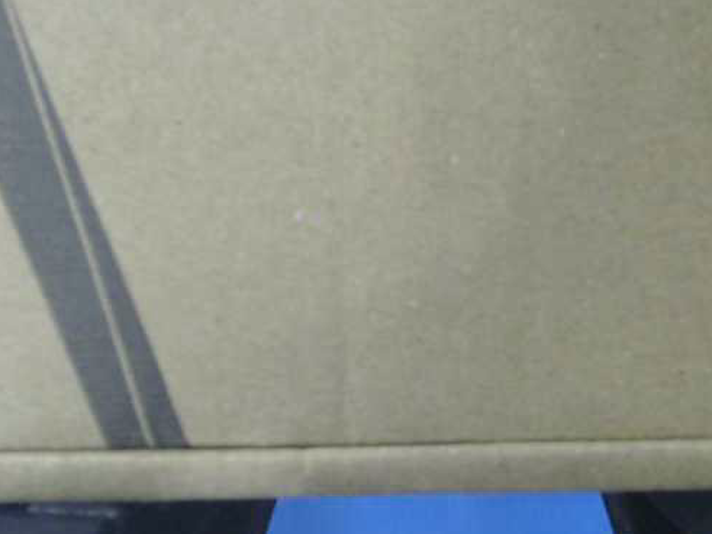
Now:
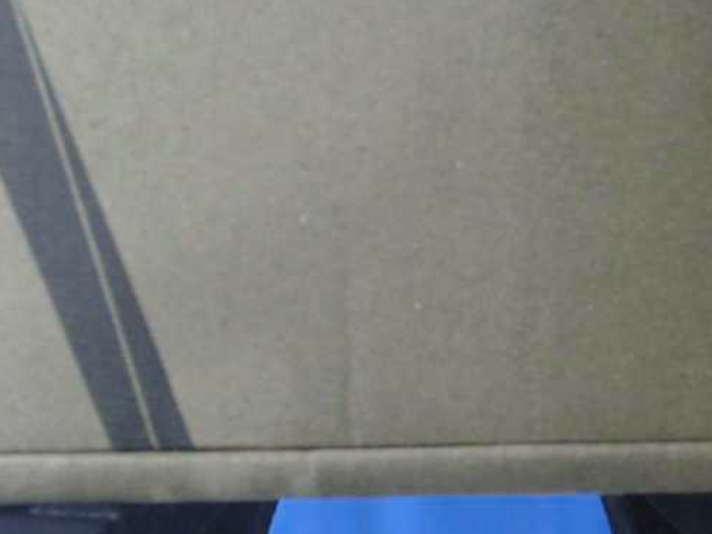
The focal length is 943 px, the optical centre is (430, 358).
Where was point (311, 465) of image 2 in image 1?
moved
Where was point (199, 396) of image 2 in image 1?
moved
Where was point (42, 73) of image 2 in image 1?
moved
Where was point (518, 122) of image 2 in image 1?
moved
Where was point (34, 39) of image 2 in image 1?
moved
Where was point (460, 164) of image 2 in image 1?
moved
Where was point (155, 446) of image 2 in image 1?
moved
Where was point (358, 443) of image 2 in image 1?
moved
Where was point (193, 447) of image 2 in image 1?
moved
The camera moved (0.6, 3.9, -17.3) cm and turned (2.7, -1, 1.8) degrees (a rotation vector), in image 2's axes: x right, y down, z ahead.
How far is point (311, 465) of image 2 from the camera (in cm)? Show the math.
Match in image 1: it moved, so can't triangulate
Depth ≈ 9.2 cm
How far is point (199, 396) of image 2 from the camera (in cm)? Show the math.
Match in image 1: it moved, so can't triangulate
Depth ≈ 9.0 cm
